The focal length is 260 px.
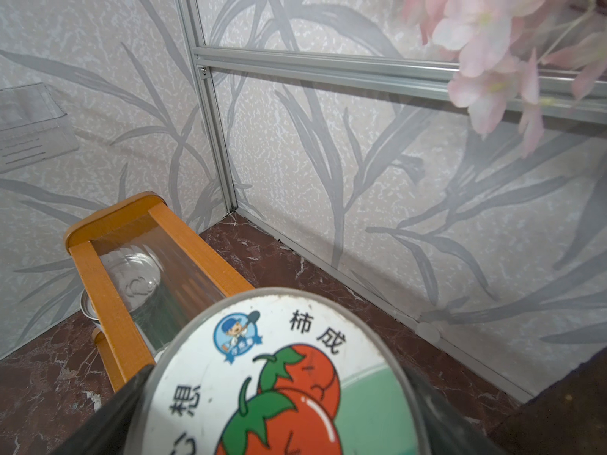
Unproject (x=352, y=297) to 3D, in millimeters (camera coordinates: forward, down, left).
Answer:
(550, 138, -98)

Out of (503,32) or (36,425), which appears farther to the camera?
(36,425)

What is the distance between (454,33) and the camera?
14.0cm

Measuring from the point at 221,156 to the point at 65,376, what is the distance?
1.848 feet

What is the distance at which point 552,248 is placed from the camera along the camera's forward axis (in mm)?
343

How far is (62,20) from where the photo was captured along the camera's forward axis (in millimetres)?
386

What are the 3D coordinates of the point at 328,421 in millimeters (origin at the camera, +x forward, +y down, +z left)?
(70, 49, -6)

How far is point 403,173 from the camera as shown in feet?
1.364

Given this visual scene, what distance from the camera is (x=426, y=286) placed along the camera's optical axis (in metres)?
0.486

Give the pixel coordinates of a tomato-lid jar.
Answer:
(273, 355)

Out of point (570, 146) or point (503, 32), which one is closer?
point (503, 32)

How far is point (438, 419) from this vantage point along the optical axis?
0.229 feet

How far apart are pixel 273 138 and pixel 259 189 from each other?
0.165m

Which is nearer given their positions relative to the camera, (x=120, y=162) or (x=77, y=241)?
(x=77, y=241)

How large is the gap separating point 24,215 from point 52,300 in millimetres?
203

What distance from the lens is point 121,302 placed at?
0.196 meters

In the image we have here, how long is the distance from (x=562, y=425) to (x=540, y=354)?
302 millimetres

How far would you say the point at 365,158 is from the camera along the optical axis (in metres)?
0.444
